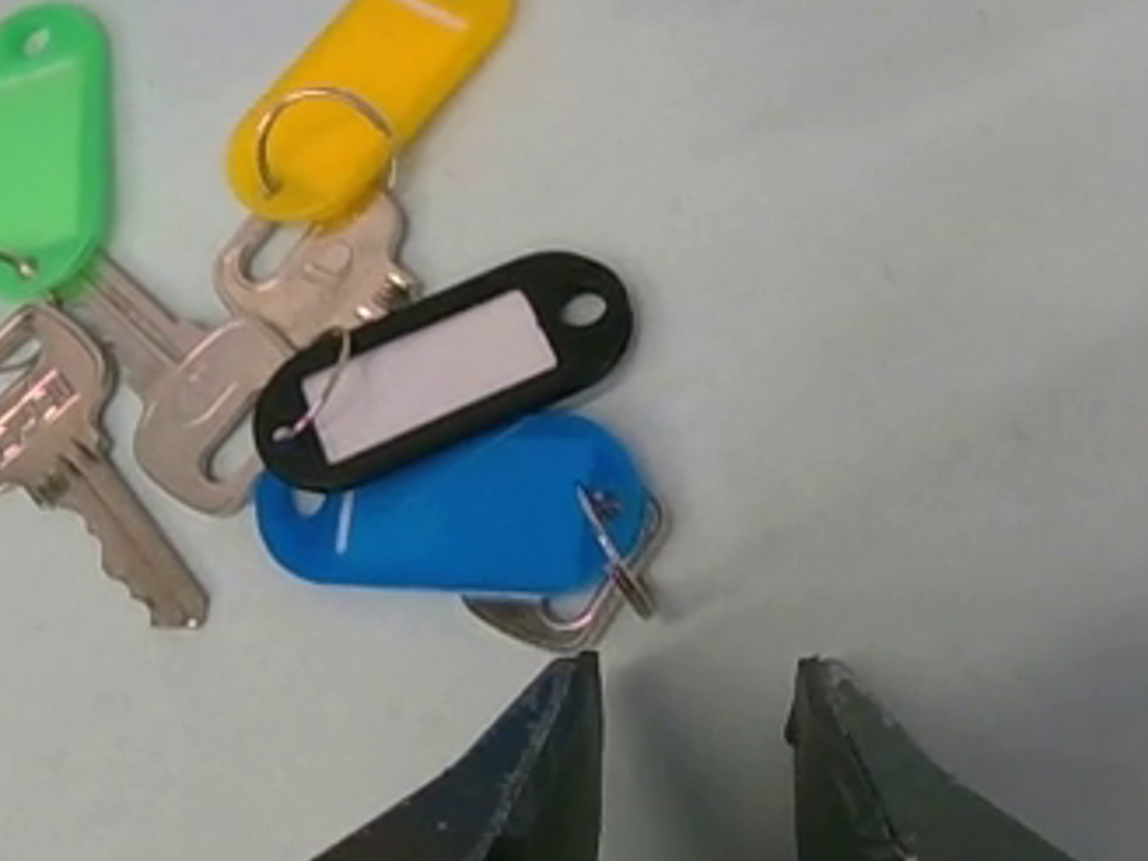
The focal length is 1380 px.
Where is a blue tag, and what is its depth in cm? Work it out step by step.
Pixel: (484, 519)
Endpoints: (280, 564), (643, 484)
Apparent span = sqrt((643 - 280)**2 + (564 - 484)**2) = 372 px
Physical span ~ 4.5 cm
Depth = focal length * physical span / apparent span = 1380 * 4.5 / 372 = 16.7 cm
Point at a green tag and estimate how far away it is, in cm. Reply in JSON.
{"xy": [40, 71], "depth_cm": 19.4}
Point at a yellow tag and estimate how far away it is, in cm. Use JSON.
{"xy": [344, 110], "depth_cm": 18.0}
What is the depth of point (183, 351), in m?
0.179
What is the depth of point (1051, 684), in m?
0.149
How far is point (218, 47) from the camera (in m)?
0.195
